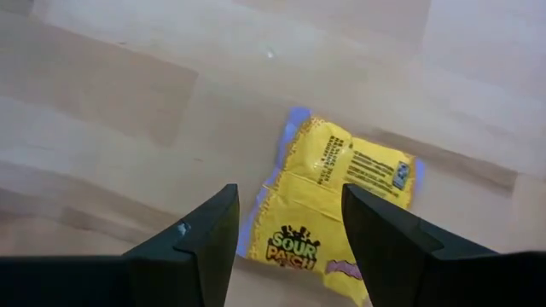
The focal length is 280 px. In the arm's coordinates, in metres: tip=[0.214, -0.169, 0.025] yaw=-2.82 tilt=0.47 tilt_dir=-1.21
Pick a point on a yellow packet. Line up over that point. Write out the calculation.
Yellow packet: pixel (293, 237)
Spot straight below the gripper: (294, 196)
Gap right in the image ≈ -0.001 m
Gap up in the image ≈ -0.019 m
Image right, in the arm's axes = (cos(yaw), sin(yaw)) = (cos(-2.82), sin(-2.82)) = (-0.949, -0.316)
Image up, in the arm's axes = (-sin(yaw), cos(yaw)) = (0.316, -0.949)
Move = gap right × image right + gap up × image up = -0.001 × (-0.949, -0.316) + (-0.019) × (0.316, -0.949) = (-0.005, 0.018) m
Target = tip + move = (0.214, -0.169) + (-0.005, 0.018) = (0.209, -0.151) m
Length of the move = √((-0.005)² + 0.018²) = 0.019 m
Lined up to begin with (within 0.02 m)? 0.019 < 0.02, so yes
